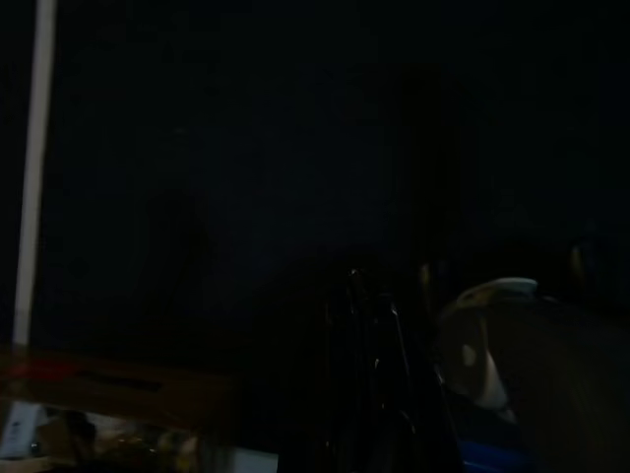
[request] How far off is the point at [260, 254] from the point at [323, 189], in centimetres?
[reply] My estimate is 13.8cm.
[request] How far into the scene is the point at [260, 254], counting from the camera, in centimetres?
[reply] About 61.6cm from the camera.
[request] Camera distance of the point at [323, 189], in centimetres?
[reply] Its depth is about 59.8cm.
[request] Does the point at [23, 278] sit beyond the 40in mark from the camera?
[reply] No.
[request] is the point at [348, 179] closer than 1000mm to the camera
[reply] Yes.
